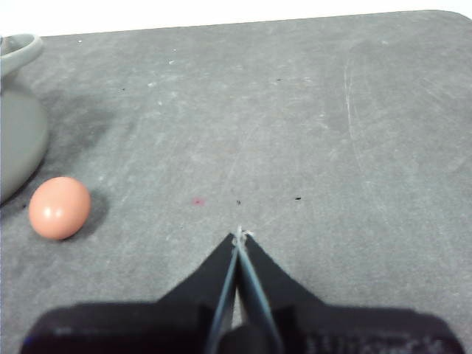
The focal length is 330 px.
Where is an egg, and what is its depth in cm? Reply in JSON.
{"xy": [60, 207], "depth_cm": 25.1}
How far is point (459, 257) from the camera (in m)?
0.235
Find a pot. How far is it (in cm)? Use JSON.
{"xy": [18, 140], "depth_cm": 29.1}
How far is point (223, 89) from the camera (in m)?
0.459
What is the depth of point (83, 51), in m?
0.610
